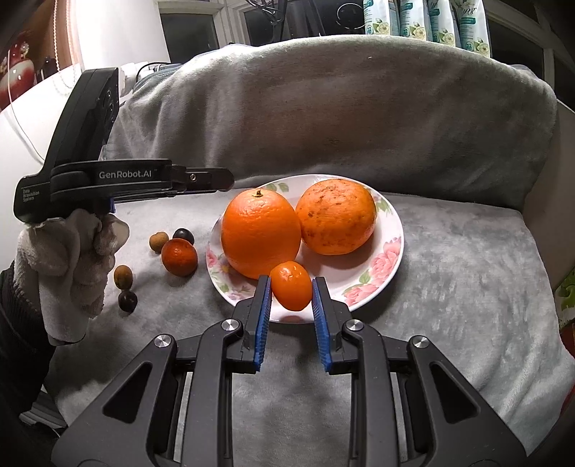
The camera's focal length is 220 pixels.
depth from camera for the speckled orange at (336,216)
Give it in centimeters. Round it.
16
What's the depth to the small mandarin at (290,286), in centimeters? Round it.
11
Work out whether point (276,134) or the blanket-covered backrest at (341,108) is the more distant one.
point (276,134)
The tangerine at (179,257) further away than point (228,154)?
No.
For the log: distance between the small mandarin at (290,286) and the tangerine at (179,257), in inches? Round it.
5
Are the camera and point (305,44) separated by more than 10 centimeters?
Yes.
